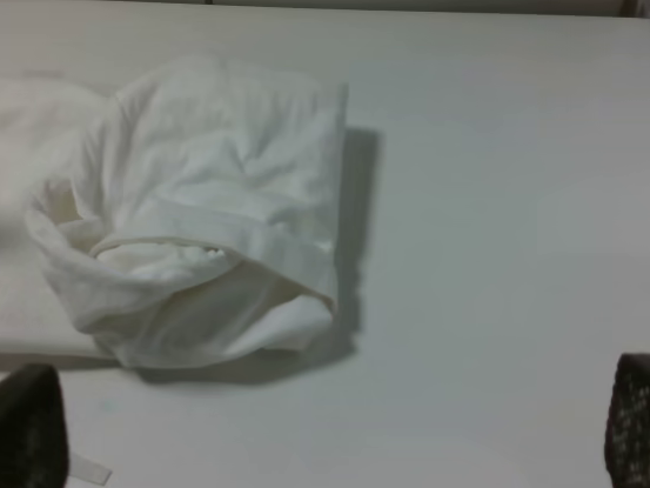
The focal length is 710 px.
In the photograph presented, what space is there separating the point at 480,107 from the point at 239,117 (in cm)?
20.8

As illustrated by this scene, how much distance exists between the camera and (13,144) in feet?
1.726

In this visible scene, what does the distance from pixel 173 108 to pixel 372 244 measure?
0.164 metres

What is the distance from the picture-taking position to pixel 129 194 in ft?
1.468

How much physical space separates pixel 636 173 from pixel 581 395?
0.661 ft

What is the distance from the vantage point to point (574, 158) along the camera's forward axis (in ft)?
1.787

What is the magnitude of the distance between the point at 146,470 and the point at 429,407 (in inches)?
6.21

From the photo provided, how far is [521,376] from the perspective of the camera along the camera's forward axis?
422 mm

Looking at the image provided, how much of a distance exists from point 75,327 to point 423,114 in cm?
31.5

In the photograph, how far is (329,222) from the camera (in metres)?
0.457

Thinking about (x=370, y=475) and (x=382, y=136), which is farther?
(x=382, y=136)

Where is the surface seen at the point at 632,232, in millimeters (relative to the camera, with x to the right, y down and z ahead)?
(211, -8, 499)

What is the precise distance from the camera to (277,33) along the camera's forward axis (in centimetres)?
63.6

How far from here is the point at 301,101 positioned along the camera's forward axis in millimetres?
504

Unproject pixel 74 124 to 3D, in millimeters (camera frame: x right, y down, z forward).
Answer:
(-191, -91, 544)

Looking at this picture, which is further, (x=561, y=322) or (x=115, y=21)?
(x=115, y=21)

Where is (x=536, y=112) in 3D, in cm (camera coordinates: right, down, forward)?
(16.9, -10.6, 57.8)

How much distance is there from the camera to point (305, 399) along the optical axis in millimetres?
409

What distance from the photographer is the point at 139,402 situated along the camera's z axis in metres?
0.405

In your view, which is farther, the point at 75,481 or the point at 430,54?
the point at 430,54

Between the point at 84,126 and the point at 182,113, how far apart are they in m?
0.100
